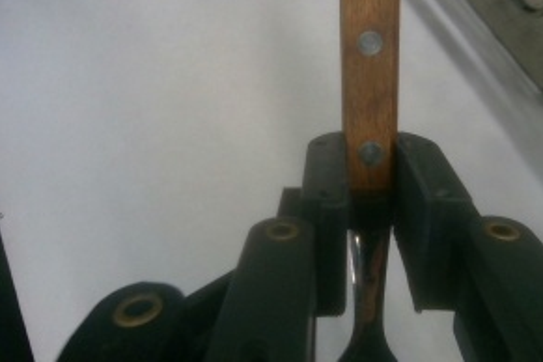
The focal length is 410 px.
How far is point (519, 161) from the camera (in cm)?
17.3
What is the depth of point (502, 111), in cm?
18.0
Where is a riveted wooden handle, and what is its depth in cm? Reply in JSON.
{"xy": [370, 96], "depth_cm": 8.5}
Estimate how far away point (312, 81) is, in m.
0.19
